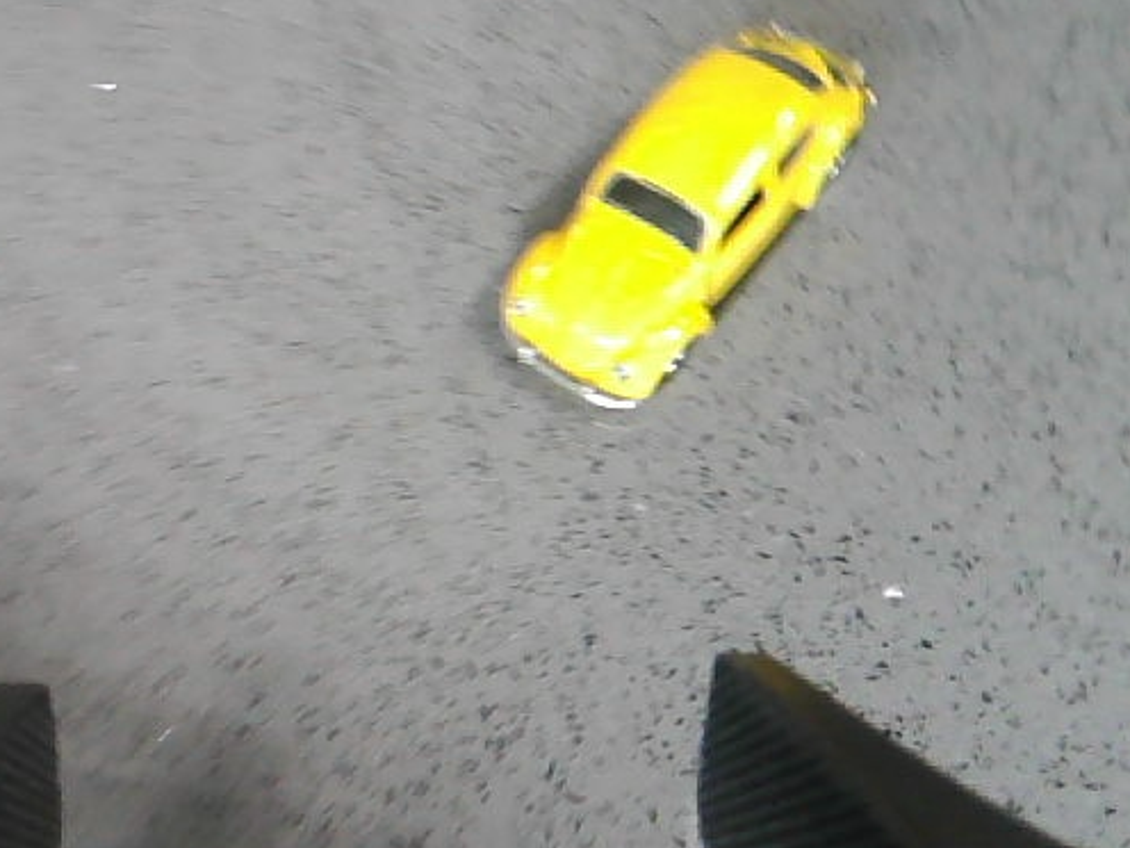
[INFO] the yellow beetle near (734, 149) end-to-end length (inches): 4
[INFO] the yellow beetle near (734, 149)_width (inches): 2
